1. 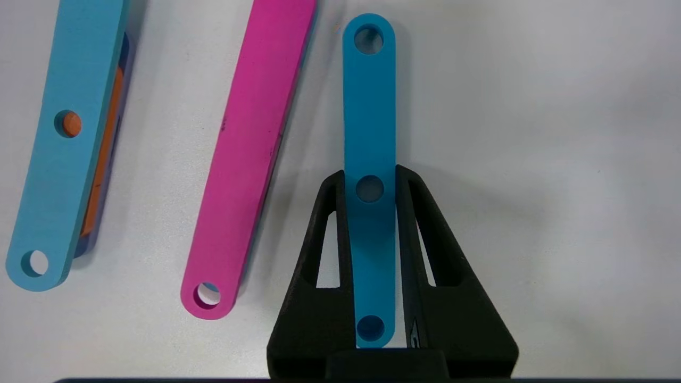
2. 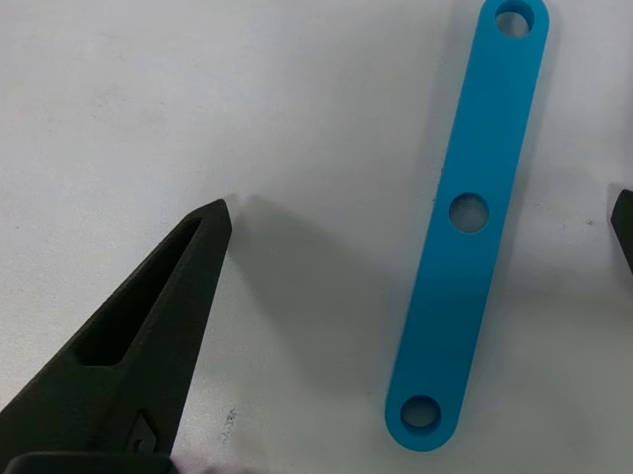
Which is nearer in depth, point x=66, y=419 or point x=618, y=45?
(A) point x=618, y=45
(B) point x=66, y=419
(B) point x=66, y=419

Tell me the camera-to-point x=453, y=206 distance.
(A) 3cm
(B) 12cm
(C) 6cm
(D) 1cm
(B) 12cm

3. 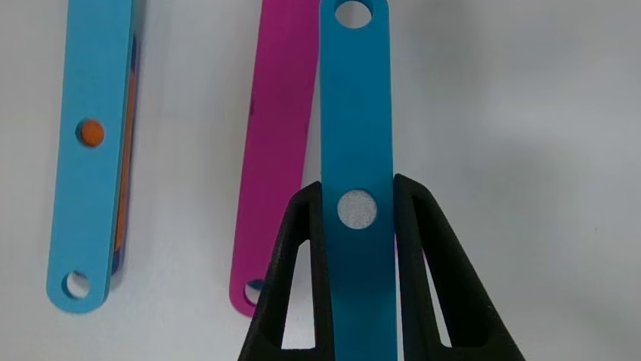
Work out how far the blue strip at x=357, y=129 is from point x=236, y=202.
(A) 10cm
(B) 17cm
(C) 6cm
(C) 6cm

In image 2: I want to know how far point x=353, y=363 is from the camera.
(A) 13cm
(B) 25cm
(A) 13cm

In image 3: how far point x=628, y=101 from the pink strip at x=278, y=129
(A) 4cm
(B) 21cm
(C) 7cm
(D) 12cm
(D) 12cm

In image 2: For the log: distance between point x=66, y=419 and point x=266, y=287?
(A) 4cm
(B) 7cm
(B) 7cm

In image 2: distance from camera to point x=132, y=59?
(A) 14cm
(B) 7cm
(A) 14cm

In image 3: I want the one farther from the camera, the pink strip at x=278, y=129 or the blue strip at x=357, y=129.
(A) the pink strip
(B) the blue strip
(A) the pink strip

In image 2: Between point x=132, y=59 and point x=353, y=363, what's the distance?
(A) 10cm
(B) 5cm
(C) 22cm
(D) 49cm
(A) 10cm

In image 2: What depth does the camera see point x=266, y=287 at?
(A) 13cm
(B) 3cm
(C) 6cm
(A) 13cm

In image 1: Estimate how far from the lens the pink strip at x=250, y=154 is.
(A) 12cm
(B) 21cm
(A) 12cm

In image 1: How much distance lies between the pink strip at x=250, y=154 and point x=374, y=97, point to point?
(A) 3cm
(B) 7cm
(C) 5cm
(C) 5cm

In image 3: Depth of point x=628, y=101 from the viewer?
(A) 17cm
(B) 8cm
(A) 17cm

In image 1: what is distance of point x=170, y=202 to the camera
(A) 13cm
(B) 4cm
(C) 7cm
(A) 13cm

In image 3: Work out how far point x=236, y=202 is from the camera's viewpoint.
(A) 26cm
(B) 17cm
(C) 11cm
(B) 17cm

